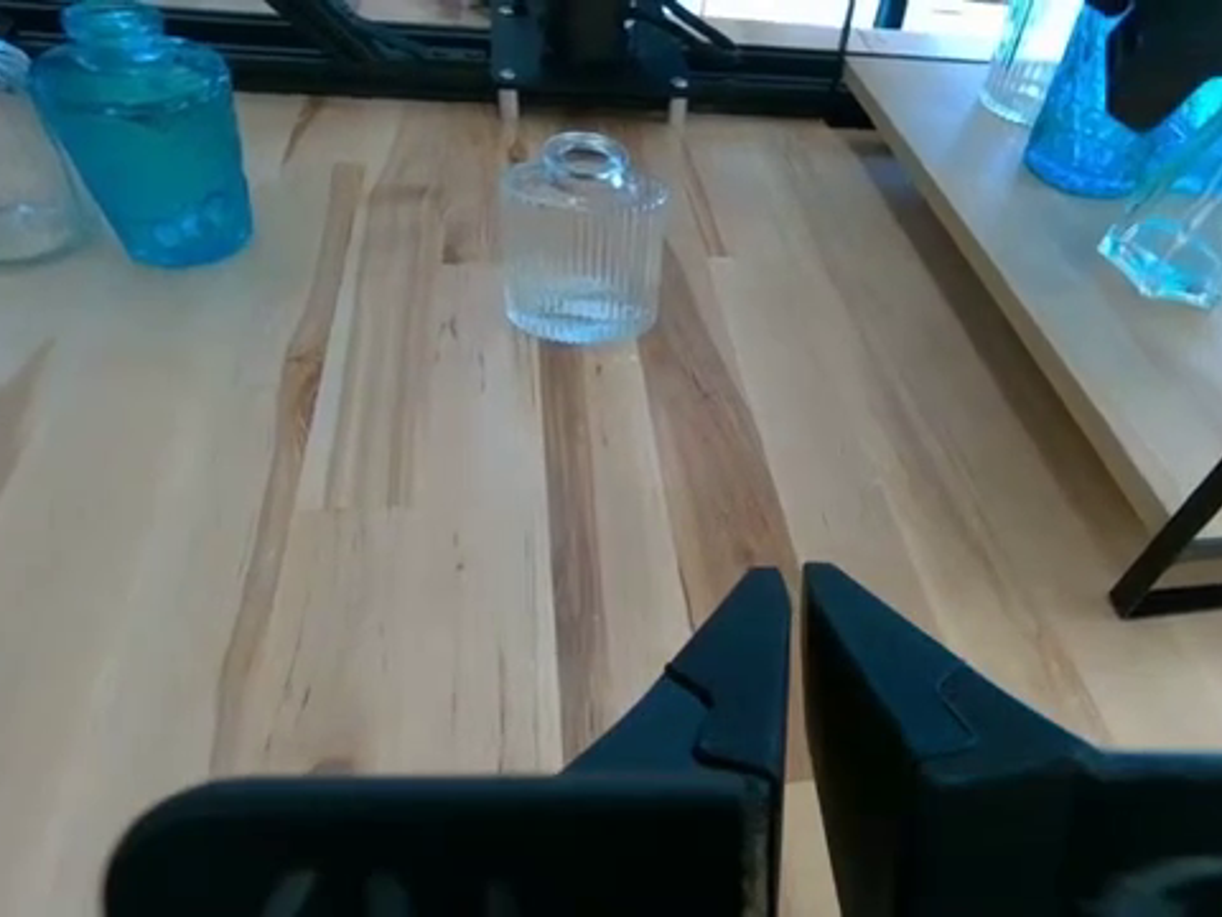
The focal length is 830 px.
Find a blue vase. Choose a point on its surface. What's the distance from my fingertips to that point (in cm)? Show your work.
Where the fingertips would meet: pixel (793, 599), depth ≈ 10.9 cm
Blue vase: pixel (133, 87), depth ≈ 32.1 cm
Ahead = object depth − fingertip depth = 32.1 − 10.9 = 21.2 cm
Right of the fingertips ≈ -23.9 cm
Down from the fingertips ≈ -16.4 cm
Straight-line distance = √(ahead² + right² + down²) = √(21.2² + (-23.9)² + (-16.4)²) = 35.9 cm
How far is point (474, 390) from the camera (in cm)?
34.1
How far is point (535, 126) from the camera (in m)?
0.51
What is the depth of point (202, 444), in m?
0.30
